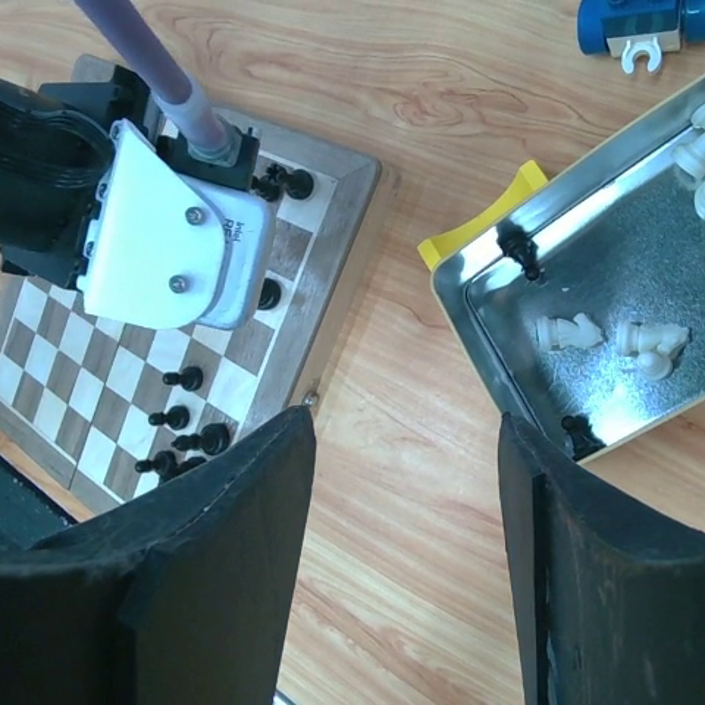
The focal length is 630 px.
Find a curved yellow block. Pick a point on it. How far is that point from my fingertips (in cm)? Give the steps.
Where the fingertips would meet: pixel (403, 425), depth ≈ 14.9 cm
Curved yellow block: pixel (528, 179), depth ≈ 31.4 cm
Ahead = object depth − fingertip depth = 31.4 − 14.9 = 16.5 cm
Right of the fingertips ≈ 5.5 cm
Down from the fingertips ≈ -10.2 cm
Distance = √(ahead² + right² + down²) = √(16.5² + 5.5² + (-10.2)²) = 20.2 cm
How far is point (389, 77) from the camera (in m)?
0.378
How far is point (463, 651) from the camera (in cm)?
34.1
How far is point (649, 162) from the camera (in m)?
0.305
